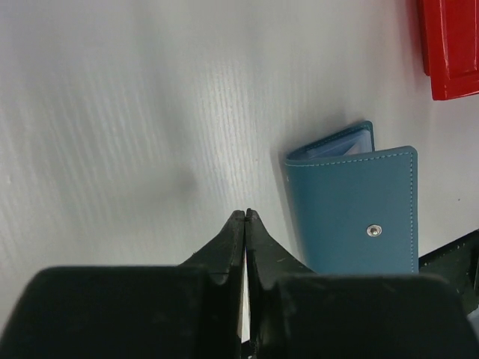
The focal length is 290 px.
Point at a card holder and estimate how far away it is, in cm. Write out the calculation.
Location: (355, 201)
Endpoints: (292, 199), (416, 197)
Size in the image = sqrt((416 - 292)**2 + (199 - 197)**2) = 124 px
Physical size ~ 7.4 cm
Distance = focal length * physical size / size in the image = 290 * 7.4 / 124 = 17.3 cm
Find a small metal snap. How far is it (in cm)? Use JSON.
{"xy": [375, 229], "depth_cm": 18.3}
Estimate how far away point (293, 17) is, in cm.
17.4
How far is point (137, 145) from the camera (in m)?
0.155
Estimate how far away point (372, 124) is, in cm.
21.7
